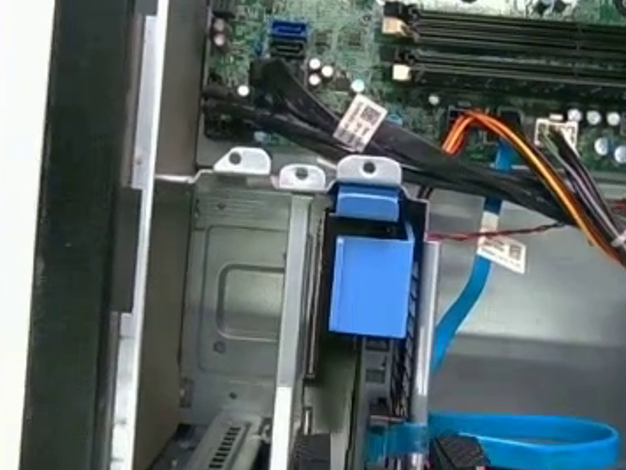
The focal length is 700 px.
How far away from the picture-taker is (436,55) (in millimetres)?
316

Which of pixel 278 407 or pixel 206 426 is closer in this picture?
pixel 278 407

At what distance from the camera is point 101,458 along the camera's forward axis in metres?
0.184

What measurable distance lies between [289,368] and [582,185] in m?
0.151

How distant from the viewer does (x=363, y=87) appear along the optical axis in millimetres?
324

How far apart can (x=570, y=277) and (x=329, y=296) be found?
19.7 centimetres

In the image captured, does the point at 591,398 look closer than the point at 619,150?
No

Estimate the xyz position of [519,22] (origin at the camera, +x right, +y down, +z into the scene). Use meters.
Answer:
(0.096, -0.099, 0.316)

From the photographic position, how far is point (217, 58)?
0.328 meters

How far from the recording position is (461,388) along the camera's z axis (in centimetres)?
35.1

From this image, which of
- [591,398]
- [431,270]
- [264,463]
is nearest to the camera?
[431,270]

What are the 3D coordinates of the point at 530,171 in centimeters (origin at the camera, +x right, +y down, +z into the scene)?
(8.9, -2.6, 28.2)

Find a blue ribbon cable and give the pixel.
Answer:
(519,435)

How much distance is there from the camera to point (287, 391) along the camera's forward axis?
0.196m

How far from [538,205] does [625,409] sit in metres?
0.137

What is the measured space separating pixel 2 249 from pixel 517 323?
10.38 inches

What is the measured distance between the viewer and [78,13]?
174 millimetres

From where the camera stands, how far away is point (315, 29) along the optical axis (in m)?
0.327
